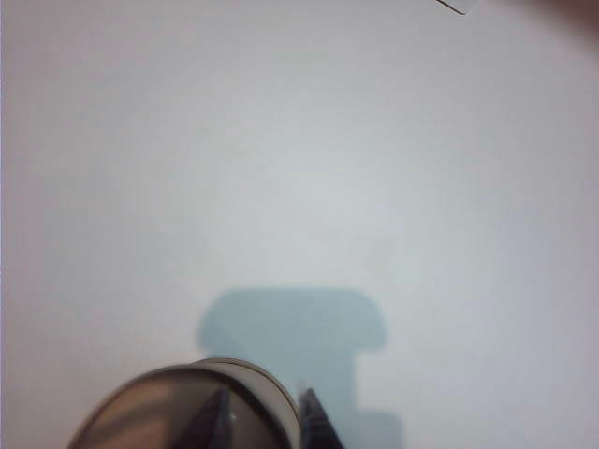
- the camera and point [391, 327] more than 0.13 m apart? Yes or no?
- yes
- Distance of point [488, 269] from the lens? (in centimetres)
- 22.4 cm
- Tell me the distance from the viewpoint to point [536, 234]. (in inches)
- 9.2 in
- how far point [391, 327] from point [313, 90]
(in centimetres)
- 14.6 cm
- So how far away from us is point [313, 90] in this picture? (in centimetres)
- 25.9 cm
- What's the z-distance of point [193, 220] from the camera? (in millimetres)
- 219 mm
